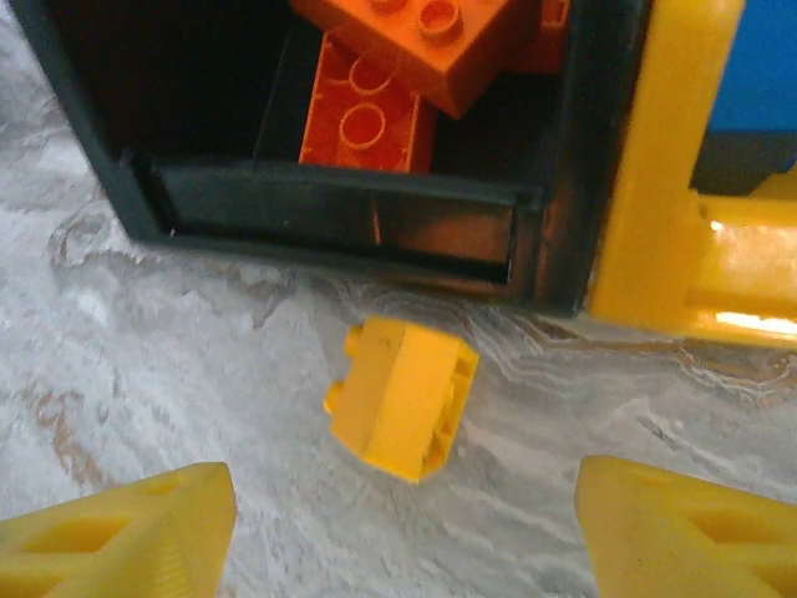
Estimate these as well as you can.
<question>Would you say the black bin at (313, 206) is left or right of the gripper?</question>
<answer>left</answer>
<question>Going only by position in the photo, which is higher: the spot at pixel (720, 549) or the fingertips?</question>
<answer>the fingertips</answer>
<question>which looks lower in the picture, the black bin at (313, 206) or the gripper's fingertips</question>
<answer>the gripper's fingertips</answer>
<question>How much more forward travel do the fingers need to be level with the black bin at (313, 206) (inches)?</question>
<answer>1.5 inches</answer>
